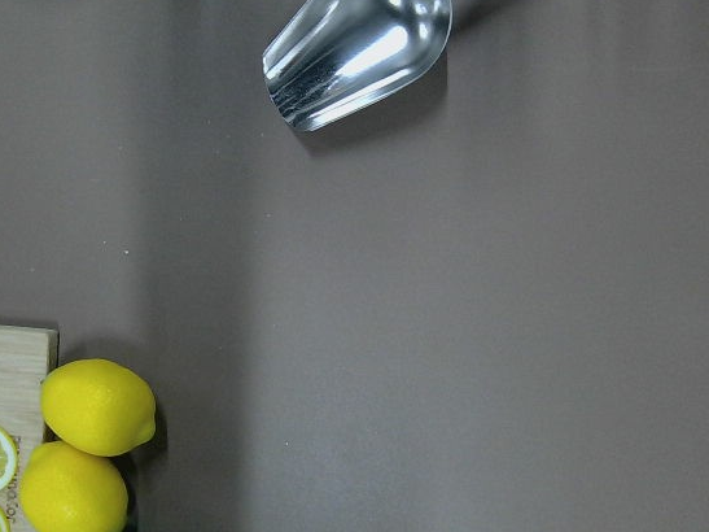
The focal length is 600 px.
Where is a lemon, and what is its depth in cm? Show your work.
Position in the image: (86, 448)
Opposite edges: (42, 408), (156, 408)
Size in pixels = 156 − 42 = 114 px
Actual size ≈ 8.1 cm
Depth = focal length × actual size ÷ size in pixels = 600 × 8.1 ÷ 114 = 42.6 cm
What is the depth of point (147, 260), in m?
0.486
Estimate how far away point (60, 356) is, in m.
0.494
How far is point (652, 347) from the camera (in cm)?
45.2
